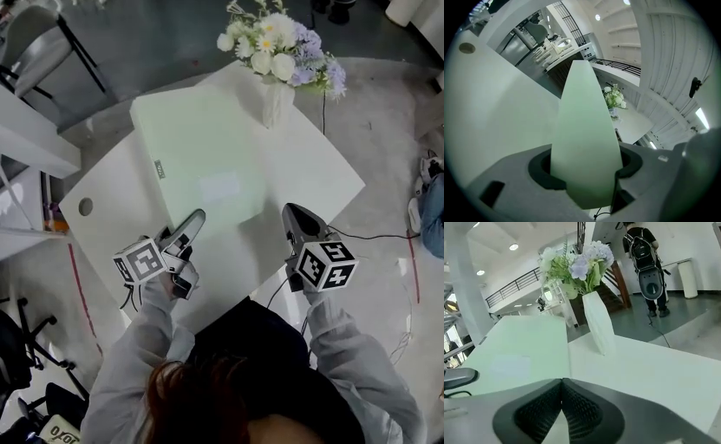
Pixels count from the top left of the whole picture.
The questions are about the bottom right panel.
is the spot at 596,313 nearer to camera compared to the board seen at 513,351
No.
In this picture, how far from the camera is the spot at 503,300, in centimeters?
Roughly 567.3 cm.
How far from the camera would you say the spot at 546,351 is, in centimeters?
Roughly 24.6 cm.
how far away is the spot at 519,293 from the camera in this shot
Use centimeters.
Roughly 566.8 cm.
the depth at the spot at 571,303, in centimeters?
Roughly 270.8 cm.
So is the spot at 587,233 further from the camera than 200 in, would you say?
No.
